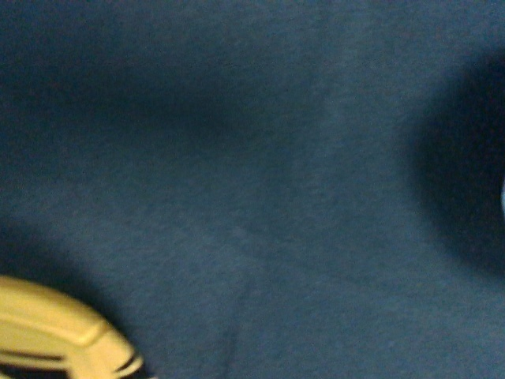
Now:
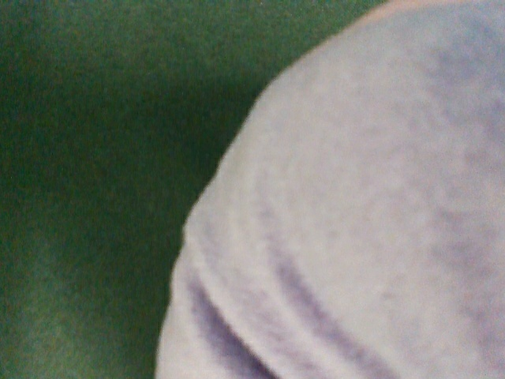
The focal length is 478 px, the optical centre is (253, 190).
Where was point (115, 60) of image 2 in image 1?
[410, 33]
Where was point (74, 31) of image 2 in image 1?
[385, 11]
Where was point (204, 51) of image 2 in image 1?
[471, 34]
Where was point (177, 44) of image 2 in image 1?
[454, 27]
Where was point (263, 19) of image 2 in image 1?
out of view
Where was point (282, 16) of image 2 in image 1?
out of view
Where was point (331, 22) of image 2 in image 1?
out of view
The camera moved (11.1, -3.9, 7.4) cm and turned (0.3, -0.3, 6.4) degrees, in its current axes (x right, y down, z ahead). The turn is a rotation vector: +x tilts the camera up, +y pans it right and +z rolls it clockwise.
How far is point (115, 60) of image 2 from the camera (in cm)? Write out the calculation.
In image 1: (410, 33)
Lens distortion: small
Corrected for the turn = (410, 33) rotated by (-0.3, 0.3, -6.4) degrees = (394, 19)
Disparity in x = 394 - 115 = 279 px
Pixels from centre = 394 - 253 = 141 px
Depth = (focal length * move right - pixels from centre * move ahead) / disparity = (478 * 11.1 - 141 * 7.4) / 279 = (5305.8 - 1043.4) / 279 = 4262.4 / 279 = 15.3 cm
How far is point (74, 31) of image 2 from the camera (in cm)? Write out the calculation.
In image 1: (385, 11)
Lens distortion: small
Corrected for the turn = (385, 11) rotated by (-0.3, 0.3, -6.4) degrees = (367, 0)
Disparity in x = 367 - 74 = 293 px
Pixels from centre = 367 - 253 = 114 px
Depth = (focal length * move right - pixels from centre * move ahead) / disparity = (478 * 11.1 - 114 * 7.4) / 293 = (5305.8 - 843.6) / 293 = 4462.2 / 293 = 15.2 cm
